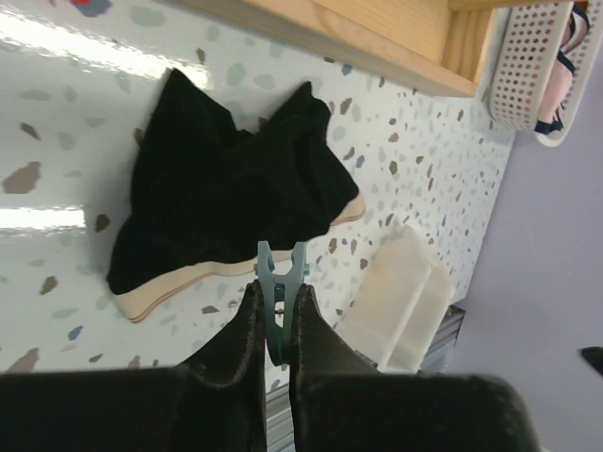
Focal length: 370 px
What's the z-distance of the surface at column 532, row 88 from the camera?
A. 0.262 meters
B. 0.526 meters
B
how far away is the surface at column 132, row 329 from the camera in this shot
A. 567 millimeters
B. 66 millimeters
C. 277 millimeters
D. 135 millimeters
C
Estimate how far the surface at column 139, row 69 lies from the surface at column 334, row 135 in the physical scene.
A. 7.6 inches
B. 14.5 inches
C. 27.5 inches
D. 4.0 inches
A
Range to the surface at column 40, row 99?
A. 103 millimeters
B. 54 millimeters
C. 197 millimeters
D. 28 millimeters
C
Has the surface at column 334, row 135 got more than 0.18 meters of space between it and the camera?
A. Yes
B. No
A
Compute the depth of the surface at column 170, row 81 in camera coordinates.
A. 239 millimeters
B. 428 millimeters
A
